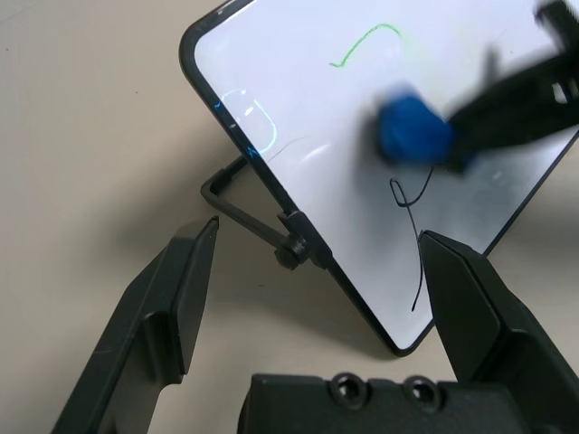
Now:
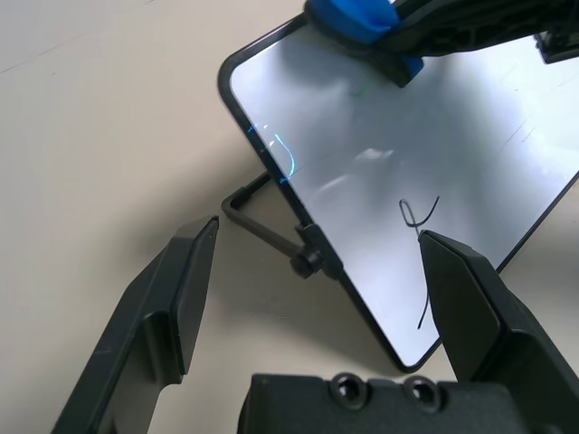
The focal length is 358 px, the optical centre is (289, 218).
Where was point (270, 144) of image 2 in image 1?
[244, 125]
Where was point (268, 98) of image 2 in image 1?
[239, 73]
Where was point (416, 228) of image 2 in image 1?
[408, 207]
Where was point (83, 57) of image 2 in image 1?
[36, 30]
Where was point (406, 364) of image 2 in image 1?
[400, 348]
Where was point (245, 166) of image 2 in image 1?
[221, 148]
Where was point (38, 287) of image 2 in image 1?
[8, 288]
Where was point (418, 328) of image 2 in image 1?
[412, 310]
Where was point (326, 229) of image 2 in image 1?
[311, 215]
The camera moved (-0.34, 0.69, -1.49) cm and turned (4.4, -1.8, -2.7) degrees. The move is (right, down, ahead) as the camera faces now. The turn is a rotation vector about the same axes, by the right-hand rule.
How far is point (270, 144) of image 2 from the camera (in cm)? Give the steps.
In image 1: (244, 125)
Lens distortion: small
With the camera's turn undone = (244, 125) rotated by (-4.4, 1.8, 2.7) degrees = (260, 152)
Disparity in x = 260 − 270 = -10 px
Pixels from centre = 260 − 289 = -29 px
Depth = (focal length × move right − pixels from centre × move ahead) / disparity = (358 × (-0.34) − (-29) × (-1.49)) / (-10) = (-121.72 − 43.21) / (-10) = -164.93 / (-10) = 16.5 cm
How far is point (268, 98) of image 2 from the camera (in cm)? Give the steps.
In image 1: (239, 73)
Lens distortion: small
With the camera's turn undone = (239, 73) rotated by (-4.4, 1.8, 2.7) degrees = (258, 103)
Disparity in x = 258 − 268 = -10 px
Pixels from centre = 258 − 289 = -31 px
Depth = (focal length × move right − pixels from centre × move ahead) / disparity = (358 × (-0.34) − (-31) × (-1.49)) / (-10) = (-121.72 − 46.19) / (-10) = -167.91 / (-10) = 16.8 cm
